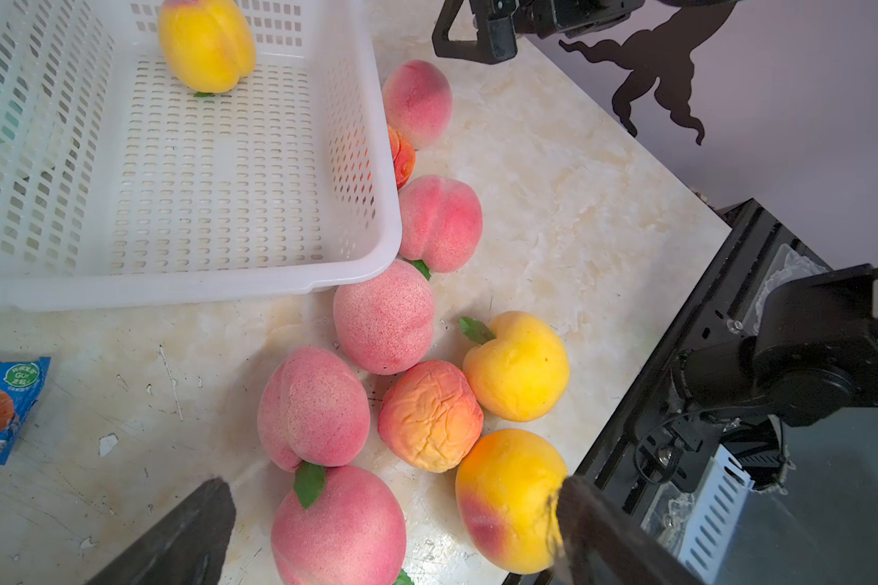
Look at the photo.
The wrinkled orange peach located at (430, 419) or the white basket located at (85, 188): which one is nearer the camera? the wrinkled orange peach
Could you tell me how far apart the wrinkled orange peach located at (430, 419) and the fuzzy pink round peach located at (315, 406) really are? 7.5 centimeters
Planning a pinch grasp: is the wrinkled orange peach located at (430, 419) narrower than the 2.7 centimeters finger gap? no
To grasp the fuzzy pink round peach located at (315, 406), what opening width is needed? 7.0 centimeters
